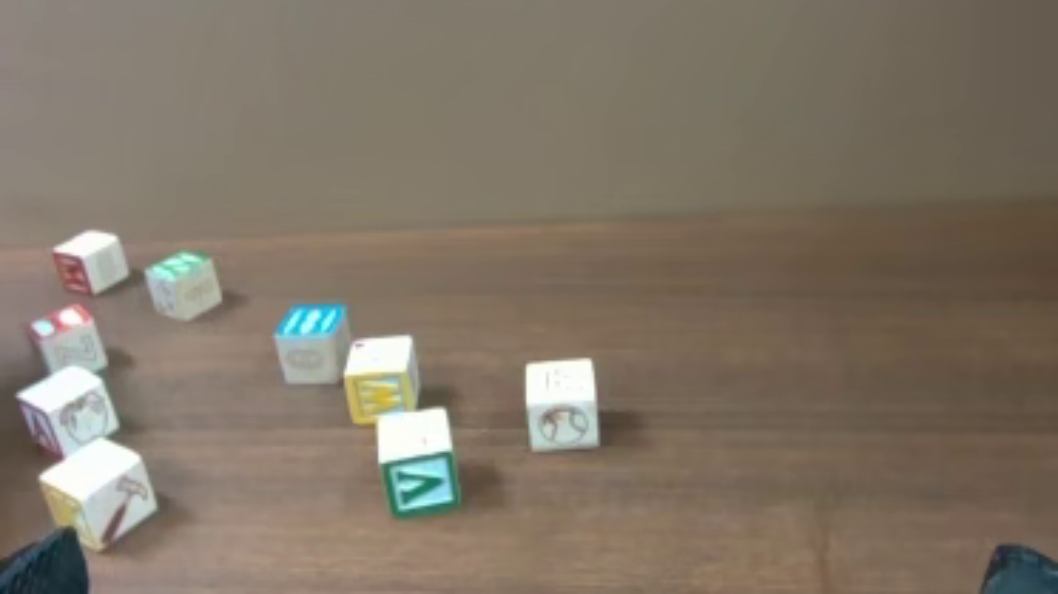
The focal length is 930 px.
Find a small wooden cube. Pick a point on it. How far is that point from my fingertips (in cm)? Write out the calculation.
Where the fingertips would meet: pixel (529, 588), depth ≈ 9.5 cm
Small wooden cube: pixel (95, 484), depth ≈ 36.8 cm
Ahead = object depth - fingertip depth = 36.8 - 9.5 = 27.3 cm
Right of the fingertips ≈ -17.5 cm
Down from the fingertips ≈ 5.9 cm
Distance = √(ahead² + right² + down²) = √(27.3² + (-17.5)² + 5.9²) = 33.0 cm
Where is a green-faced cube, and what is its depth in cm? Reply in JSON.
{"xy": [183, 279], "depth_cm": 54.8}
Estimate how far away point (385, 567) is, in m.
0.352
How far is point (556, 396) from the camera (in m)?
0.400
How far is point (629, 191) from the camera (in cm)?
62.0
